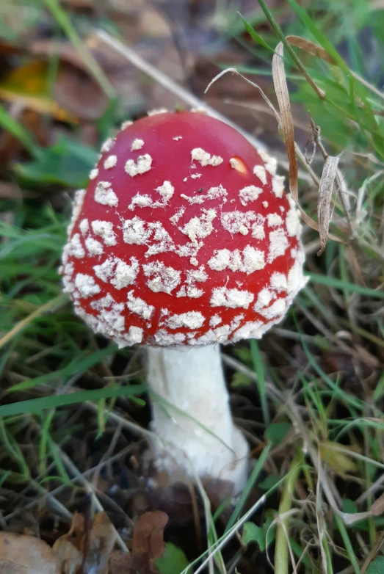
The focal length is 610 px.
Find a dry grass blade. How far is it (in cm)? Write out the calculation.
Position in the image: (289, 130)
Opposite edges: (277, 45), (310, 227)
Size in pixels = √((310 − 277)² + (227 − 45)²) = 185 px
Real size ≈ 5.1 cm
Distance from the camera = focal length × real size / size in pixels = 610 × 5.1 / 185 = 16.8 cm
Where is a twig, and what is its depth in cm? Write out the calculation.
Position in the image: (171, 84)
Opposite edges: (96, 31), (263, 149)
Size in pixels = √((263 − 96)² + (149 − 31)²) = 204 px
Real size ≈ 8.9 cm
Distance from the camera = focal length × real size / size in pixels = 610 × 8.9 / 204 = 26.6 cm
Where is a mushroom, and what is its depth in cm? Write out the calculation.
Position in the image: (185, 271)
Opposite edges: (173, 113), (203, 477)
Size in pixels = √((203 − 173)² + (477 − 113)²) = 365 px
Real size ≈ 10.1 cm
Distance from the camera = focal length × real size / size in pixels = 610 × 10.1 / 365 = 16.9 cm
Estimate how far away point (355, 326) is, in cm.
22.0
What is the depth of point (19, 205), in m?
0.27
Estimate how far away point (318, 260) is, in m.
0.24
